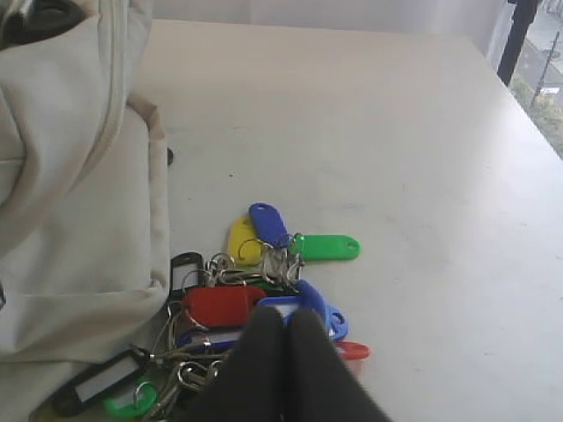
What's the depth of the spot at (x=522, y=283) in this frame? 36.9 cm
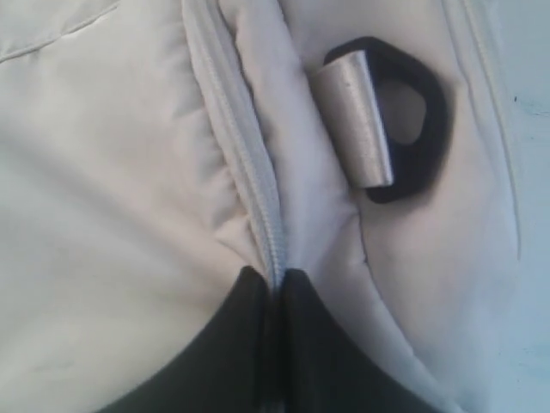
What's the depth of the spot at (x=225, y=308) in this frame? 9.3 cm
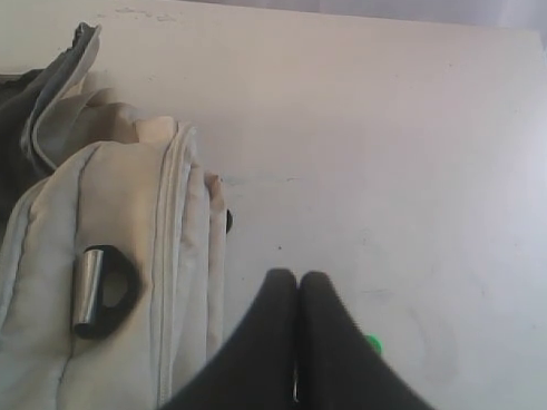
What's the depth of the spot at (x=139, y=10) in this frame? 64.1 cm
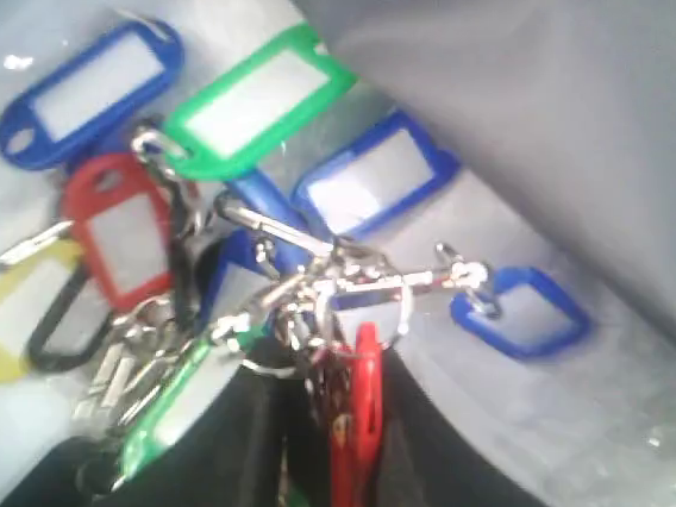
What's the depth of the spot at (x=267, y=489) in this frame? 9.1 cm
